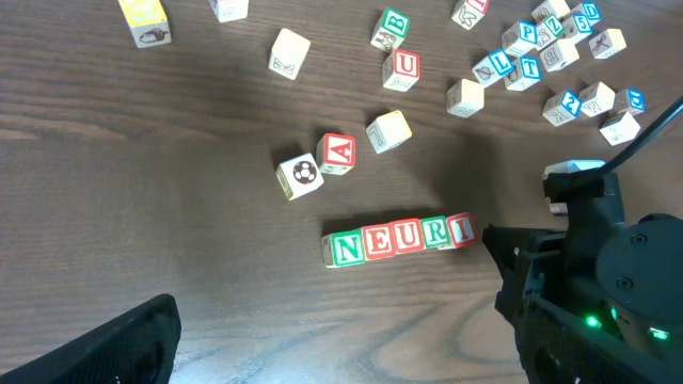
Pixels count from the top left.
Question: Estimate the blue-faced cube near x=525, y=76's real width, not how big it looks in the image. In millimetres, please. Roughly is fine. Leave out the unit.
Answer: 37

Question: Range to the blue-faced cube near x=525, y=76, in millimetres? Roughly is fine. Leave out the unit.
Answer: 425

